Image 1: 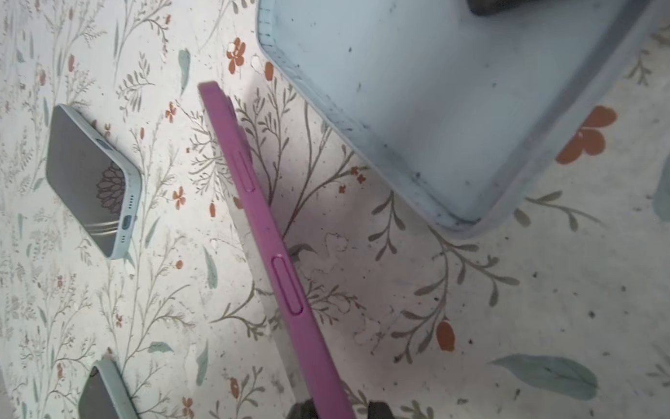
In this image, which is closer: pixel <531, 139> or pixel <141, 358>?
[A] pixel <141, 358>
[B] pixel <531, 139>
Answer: B
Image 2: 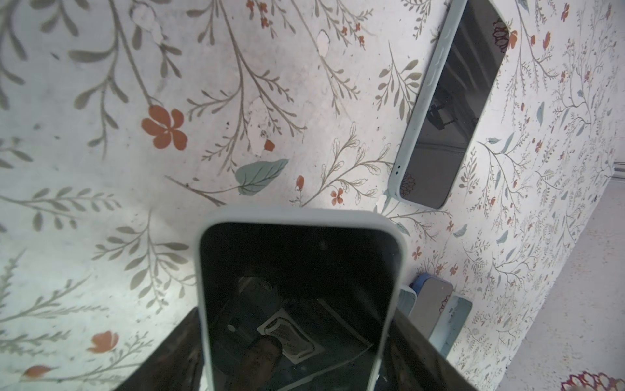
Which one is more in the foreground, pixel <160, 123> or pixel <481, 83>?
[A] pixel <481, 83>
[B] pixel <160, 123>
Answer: B
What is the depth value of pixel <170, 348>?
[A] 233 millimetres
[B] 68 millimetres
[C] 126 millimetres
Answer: B
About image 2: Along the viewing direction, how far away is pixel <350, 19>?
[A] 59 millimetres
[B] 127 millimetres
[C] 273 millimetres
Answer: B
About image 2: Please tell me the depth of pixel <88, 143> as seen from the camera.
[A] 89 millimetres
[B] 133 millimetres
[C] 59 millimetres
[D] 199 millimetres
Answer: A
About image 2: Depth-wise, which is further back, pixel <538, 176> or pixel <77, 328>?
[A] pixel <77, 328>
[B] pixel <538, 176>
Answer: B
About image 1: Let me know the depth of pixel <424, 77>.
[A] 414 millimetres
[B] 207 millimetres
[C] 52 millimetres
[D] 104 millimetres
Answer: D
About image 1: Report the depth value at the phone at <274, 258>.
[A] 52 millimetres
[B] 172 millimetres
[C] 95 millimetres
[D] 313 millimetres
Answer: C
